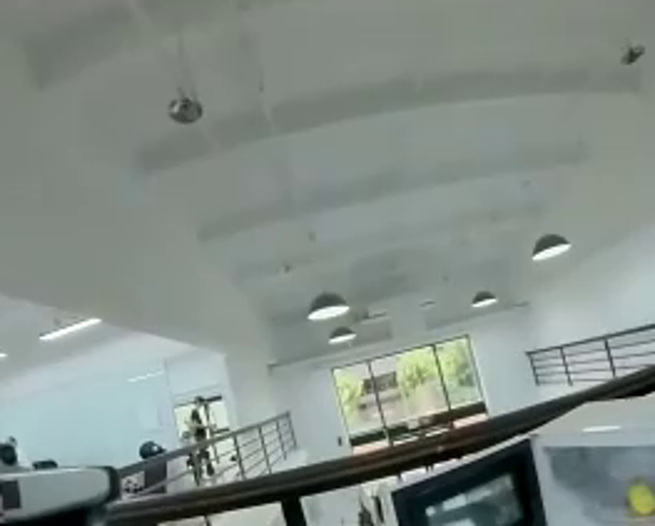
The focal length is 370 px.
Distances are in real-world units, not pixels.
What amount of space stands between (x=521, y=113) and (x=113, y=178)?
409.8 centimetres

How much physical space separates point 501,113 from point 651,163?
2.098 m

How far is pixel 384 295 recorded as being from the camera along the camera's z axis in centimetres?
679.3

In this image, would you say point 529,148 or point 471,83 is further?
point 529,148

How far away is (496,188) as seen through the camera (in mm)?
4999

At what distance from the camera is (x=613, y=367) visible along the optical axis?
447.3 centimetres

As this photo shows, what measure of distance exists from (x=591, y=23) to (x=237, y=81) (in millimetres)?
3033

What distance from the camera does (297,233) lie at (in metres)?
5.084

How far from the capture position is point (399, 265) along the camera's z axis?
6.311 metres

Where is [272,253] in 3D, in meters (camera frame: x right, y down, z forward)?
(-0.786, -0.150, 5.434)

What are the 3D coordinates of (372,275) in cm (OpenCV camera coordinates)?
(77.0, 20.7, 648.2)

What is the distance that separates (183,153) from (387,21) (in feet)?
6.815

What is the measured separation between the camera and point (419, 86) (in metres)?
3.345

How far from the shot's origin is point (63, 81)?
7.480 ft

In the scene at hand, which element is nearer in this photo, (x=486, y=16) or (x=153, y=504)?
(x=153, y=504)

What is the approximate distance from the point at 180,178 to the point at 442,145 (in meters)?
2.810

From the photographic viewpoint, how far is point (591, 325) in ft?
17.115

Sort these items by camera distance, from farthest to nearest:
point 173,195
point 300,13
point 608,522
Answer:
point 173,195
point 300,13
point 608,522

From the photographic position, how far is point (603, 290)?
16.320 feet

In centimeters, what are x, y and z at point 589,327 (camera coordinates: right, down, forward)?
(426.4, 92.4, 526.8)

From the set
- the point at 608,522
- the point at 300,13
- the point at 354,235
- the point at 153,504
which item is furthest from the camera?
the point at 354,235

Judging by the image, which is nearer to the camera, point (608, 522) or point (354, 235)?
point (608, 522)

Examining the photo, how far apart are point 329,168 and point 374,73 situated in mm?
1262
